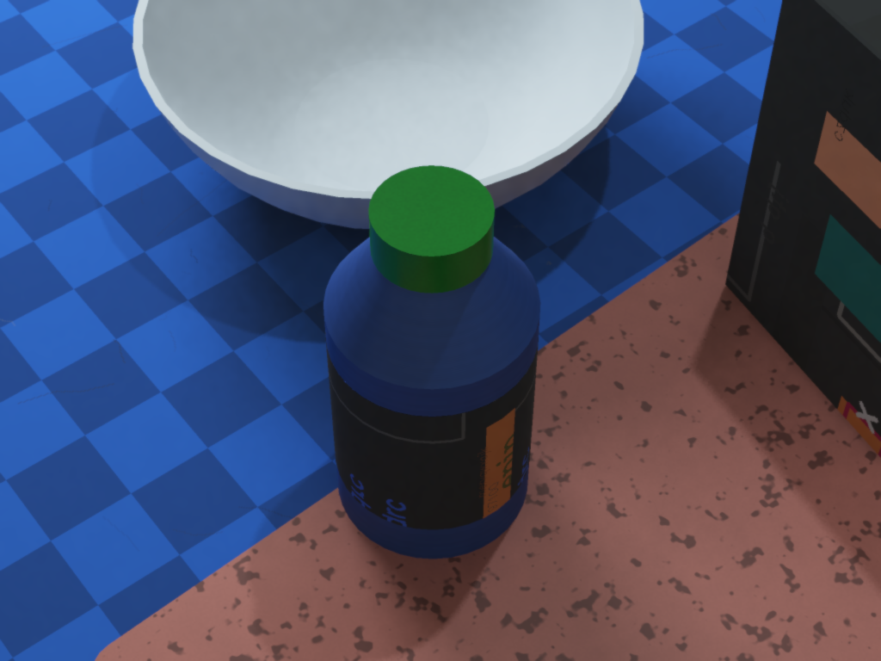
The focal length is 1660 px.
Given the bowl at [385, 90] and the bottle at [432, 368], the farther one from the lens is the bowl.
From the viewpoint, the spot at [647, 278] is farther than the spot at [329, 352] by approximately 10.6 cm.
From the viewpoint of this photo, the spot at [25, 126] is 57.4 cm away.
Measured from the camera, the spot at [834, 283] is 46.9 cm away.
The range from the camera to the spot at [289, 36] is 58.7 cm.
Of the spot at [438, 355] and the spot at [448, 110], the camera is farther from the spot at [448, 110].
